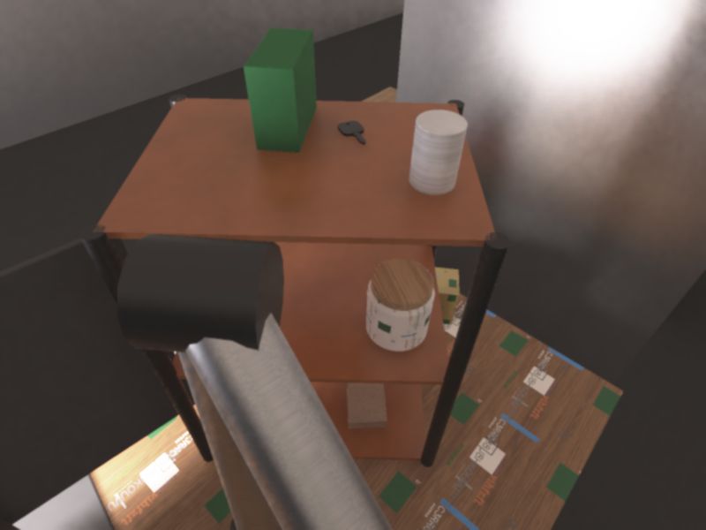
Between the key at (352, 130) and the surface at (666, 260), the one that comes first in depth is the key at (352, 130).
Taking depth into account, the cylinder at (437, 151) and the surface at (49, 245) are 2167mm apart.
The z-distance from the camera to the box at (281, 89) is 435mm.
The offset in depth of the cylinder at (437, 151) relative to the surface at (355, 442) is -337mm.
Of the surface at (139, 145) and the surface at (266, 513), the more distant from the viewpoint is the surface at (139, 145).
